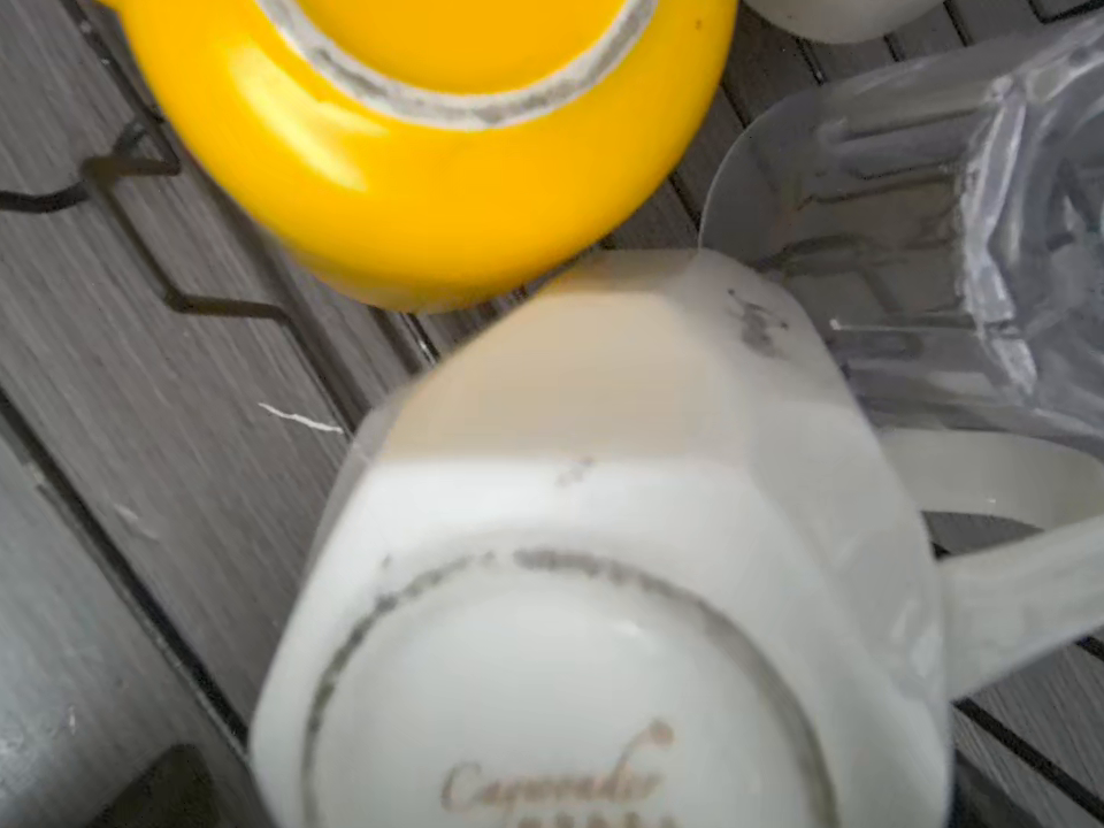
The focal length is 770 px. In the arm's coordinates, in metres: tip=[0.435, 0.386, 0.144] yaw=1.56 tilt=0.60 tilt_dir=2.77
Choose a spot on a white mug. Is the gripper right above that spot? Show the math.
White mug: pixel (638, 637)
Spot straight below the gripper: (575, 780)
Error right in the image ≈ -0.004 m
Error up in the image ≈ 0.026 m
Image right, in the arm's axes = (cos(yaw), sin(yaw)) = (cos(1.56), sin(1.56)) = (0.011, 1.000)
Image up, in the arm's axes = (-sin(yaw), cos(yaw)) = (-1.000, 0.011)
Move = error right × image right + error up × image up = -0.004 × (0.011, 1.000) + 0.026 × (-1.000, 0.011) = (-0.026, -0.004) m
Goal = tip + move = (0.435, 0.386) + (-0.026, -0.004) = (0.409, 0.382) m
Distance to move = √((-0.026)² + (-0.004)²) = 0.026 m
Lined up (within 0.02 m)? 0.026 ≥ 0.02, so no
